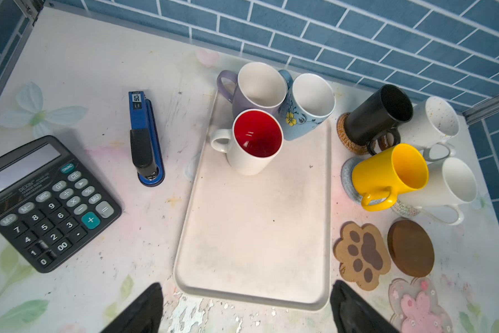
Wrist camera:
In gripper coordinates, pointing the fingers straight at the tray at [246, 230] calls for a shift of 0.4 cm to the right and 13.7 cm down.
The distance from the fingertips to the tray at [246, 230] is 24.5 cm.
